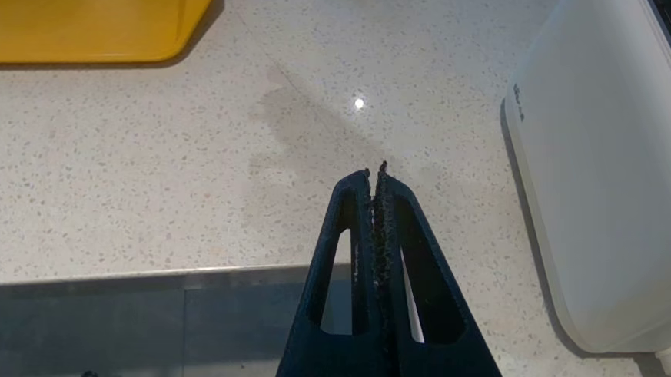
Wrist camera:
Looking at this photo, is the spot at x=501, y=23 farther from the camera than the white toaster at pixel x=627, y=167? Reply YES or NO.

YES.

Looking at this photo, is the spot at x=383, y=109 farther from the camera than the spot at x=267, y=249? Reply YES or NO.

YES.

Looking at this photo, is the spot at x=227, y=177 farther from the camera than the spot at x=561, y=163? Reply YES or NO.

YES.

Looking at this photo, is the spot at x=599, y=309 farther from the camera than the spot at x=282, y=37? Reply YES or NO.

NO.

